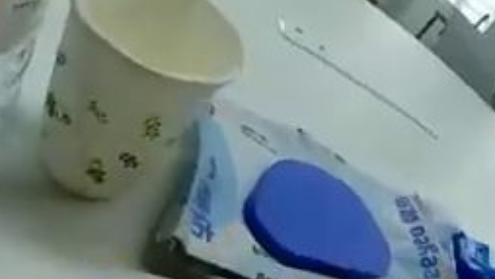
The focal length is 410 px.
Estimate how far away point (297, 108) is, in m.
0.331
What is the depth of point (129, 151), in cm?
14.9
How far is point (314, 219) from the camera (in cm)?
22.0
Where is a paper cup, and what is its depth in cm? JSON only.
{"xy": [123, 22], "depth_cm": 15.8}
